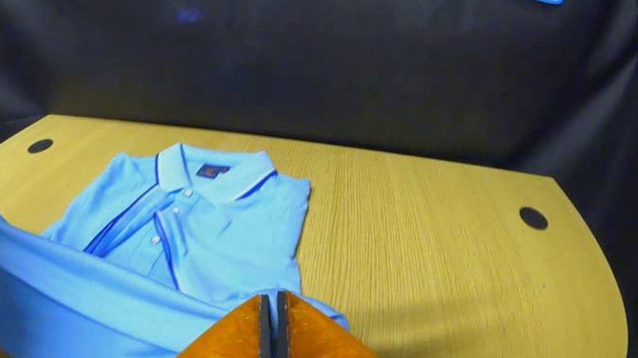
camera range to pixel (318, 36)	39 cm
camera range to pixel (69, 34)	35 cm
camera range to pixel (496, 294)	25 cm
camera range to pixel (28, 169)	31 cm
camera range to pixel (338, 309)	23 cm
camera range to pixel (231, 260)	26 cm
